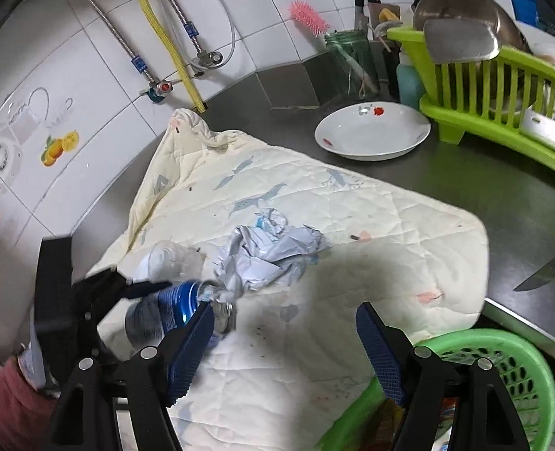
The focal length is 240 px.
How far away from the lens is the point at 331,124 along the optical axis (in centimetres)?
37.8

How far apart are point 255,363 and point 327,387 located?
0.230 ft

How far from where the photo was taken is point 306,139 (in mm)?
420

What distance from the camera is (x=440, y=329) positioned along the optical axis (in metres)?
0.17

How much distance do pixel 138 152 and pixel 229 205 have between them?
286 mm

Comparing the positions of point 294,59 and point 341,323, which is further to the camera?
point 294,59

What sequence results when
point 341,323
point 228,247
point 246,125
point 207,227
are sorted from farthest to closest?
point 246,125 → point 207,227 → point 228,247 → point 341,323

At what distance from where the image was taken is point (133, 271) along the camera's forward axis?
1.186ft

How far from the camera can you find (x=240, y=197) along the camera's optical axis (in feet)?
1.17

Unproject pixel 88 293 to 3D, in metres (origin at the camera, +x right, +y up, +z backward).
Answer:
(-0.182, -0.060, -0.166)

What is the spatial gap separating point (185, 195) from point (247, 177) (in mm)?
146

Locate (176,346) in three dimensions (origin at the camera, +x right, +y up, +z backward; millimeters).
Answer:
(-39, -45, -75)

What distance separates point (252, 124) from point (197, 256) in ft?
1.38

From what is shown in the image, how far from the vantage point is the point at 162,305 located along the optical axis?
0.640 ft

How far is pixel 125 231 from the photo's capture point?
17.30 inches

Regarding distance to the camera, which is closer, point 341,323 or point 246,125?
point 341,323

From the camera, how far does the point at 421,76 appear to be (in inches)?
9.40
